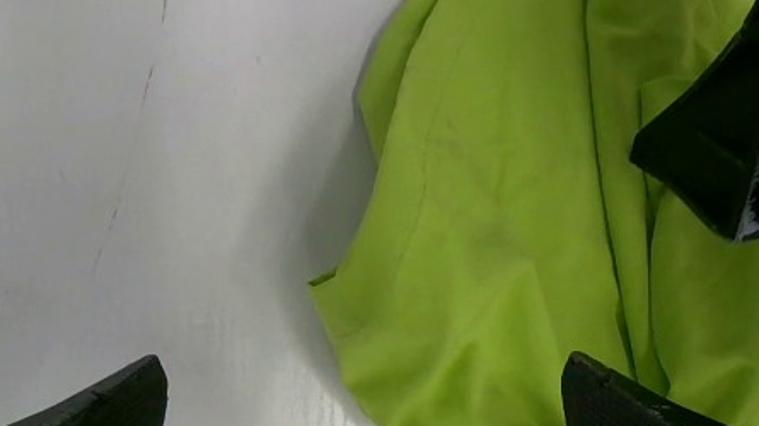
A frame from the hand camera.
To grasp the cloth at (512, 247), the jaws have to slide right.
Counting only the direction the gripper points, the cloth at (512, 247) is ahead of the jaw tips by 81 millimetres.
